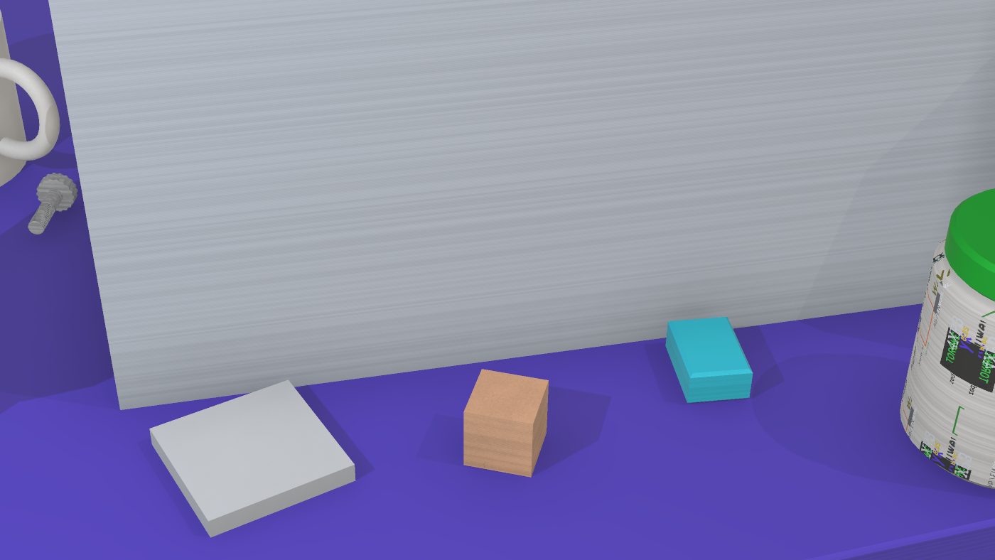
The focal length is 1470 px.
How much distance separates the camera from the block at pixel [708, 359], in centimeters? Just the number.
63.3
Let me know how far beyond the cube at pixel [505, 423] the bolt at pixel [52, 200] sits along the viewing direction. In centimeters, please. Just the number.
15.5
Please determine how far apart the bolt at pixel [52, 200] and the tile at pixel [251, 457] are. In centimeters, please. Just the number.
22.3
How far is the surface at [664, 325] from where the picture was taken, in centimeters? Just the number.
66.8
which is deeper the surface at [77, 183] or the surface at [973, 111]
surface at [77, 183]
